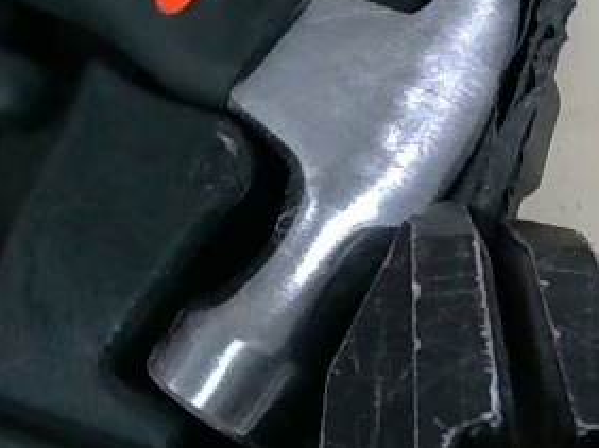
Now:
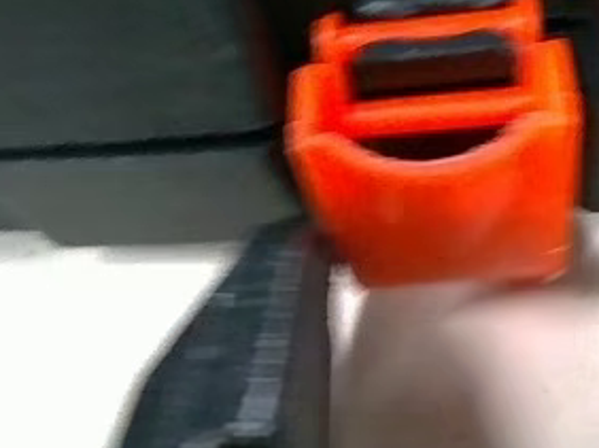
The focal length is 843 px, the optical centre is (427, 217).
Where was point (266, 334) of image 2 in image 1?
on the gripper
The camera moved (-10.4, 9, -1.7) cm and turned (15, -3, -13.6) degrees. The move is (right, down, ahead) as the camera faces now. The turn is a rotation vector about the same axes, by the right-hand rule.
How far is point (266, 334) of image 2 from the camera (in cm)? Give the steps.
In image 1: it moves with the camera, so can't triangulate
Depth by eye ≈ 7.2 cm
